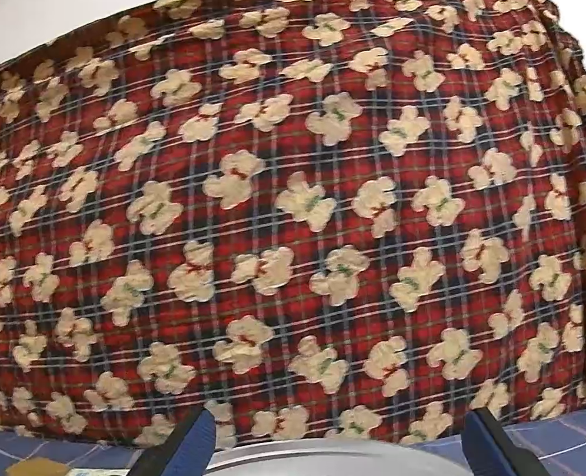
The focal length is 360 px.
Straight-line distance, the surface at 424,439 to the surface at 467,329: 0.167 meters.
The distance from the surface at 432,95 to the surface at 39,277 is 0.643 meters.
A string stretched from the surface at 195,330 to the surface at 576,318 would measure 0.574 meters.
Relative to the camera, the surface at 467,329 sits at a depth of 0.437 meters.
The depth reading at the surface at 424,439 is 0.418 meters.
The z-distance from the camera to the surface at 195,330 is 0.436 meters.
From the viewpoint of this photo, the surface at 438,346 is 0.438 meters away.
